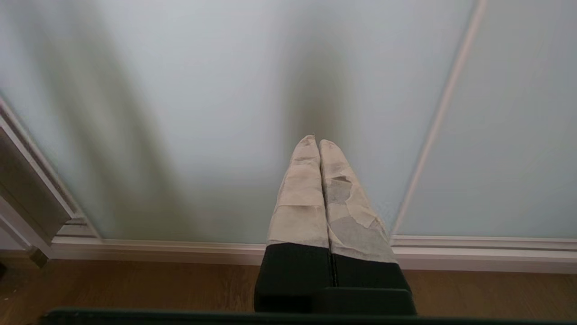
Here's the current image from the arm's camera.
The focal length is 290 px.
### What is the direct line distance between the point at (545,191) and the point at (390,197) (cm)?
34.9 centimeters

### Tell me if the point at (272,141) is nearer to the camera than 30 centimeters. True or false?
false

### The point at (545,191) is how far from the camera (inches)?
25.9 inches

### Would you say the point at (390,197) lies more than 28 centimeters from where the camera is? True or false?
true

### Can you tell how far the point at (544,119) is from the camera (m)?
0.532 meters

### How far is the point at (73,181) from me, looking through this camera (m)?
0.662 meters

